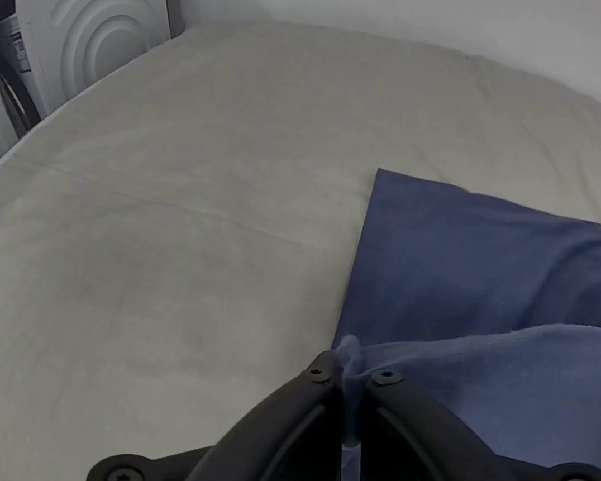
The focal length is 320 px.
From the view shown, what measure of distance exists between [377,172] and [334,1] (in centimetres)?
79.4

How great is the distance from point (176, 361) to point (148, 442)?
0.067m

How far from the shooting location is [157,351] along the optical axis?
0.757 feet

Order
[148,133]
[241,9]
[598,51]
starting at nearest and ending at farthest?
[148,133] < [598,51] < [241,9]

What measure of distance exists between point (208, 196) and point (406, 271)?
0.215m

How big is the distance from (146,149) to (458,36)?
88.7 centimetres

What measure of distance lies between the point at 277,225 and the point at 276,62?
1.437 feet

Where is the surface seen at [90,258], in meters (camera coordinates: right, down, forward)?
(-0.218, 0.023, 0.287)

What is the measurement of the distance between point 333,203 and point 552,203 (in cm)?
28.0

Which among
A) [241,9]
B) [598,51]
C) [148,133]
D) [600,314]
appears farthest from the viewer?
[241,9]

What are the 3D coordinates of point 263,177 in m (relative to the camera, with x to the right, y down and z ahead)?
(-0.041, -0.069, 0.348)

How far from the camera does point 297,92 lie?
18.91 inches

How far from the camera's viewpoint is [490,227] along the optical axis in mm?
284

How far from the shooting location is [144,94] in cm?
50.7

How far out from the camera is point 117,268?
27.9cm

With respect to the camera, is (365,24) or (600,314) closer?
(600,314)

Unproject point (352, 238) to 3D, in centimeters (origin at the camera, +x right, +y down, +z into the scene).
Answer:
(4.7, -0.1, 29.0)

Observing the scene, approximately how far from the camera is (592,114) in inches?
20.15

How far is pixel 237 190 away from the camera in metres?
0.336

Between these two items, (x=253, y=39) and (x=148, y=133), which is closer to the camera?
(x=148, y=133)

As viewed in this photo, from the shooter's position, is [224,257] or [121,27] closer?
[224,257]

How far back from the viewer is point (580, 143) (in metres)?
0.408

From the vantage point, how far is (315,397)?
0.266ft
